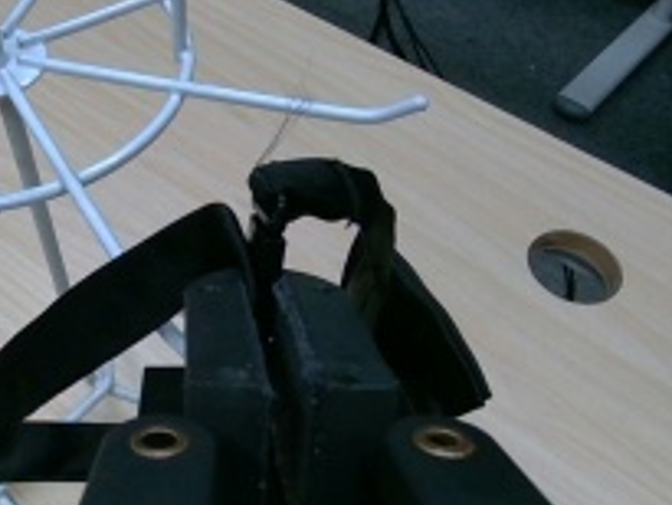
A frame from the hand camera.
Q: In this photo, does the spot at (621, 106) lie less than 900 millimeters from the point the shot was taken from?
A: No.
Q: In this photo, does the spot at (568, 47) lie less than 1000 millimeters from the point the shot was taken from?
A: No.
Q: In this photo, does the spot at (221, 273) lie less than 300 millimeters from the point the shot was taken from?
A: Yes.
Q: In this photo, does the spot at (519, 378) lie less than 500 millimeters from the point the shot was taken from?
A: Yes.
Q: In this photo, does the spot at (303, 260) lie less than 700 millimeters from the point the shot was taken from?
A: Yes.
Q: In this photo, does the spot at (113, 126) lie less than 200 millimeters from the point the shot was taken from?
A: No.
